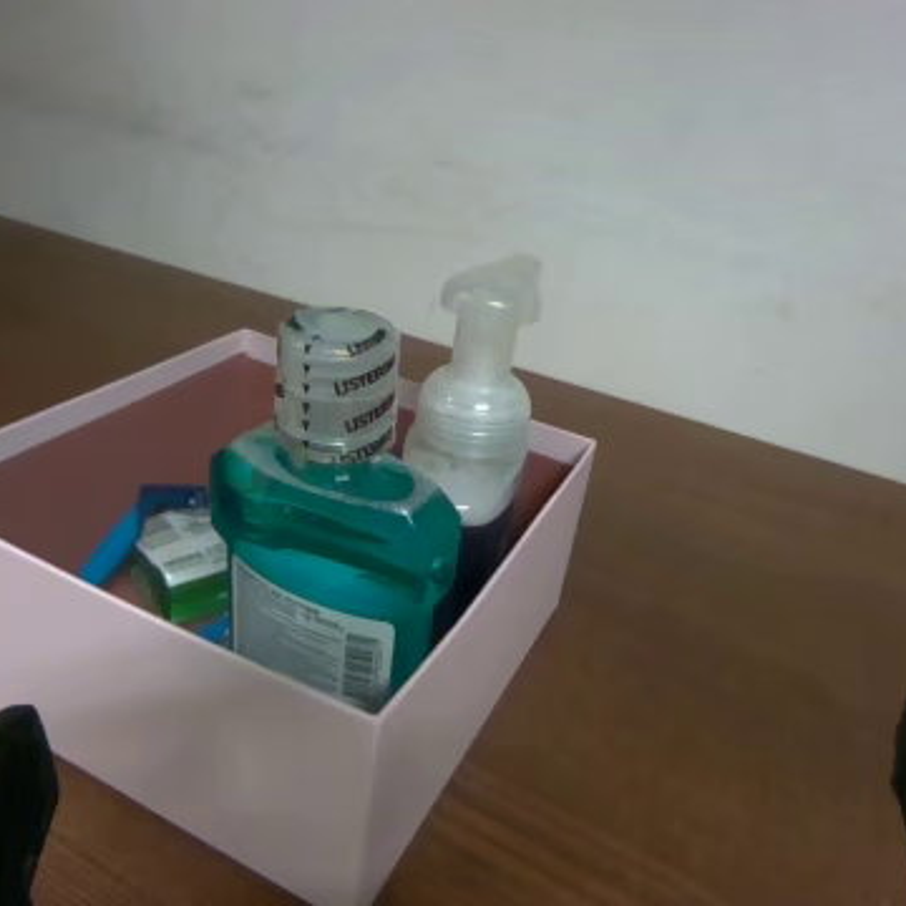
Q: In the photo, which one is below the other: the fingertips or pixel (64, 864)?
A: pixel (64, 864)
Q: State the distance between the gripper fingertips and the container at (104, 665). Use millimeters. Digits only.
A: 190
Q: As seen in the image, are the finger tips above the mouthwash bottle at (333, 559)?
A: no
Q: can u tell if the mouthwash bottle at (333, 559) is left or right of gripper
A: left
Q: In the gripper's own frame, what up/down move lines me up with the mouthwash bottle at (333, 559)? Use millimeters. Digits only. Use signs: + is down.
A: 50
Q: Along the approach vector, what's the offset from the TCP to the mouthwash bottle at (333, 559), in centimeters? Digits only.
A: 12.0
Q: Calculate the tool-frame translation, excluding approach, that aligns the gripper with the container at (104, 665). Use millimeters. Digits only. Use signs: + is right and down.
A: (-106, 93)
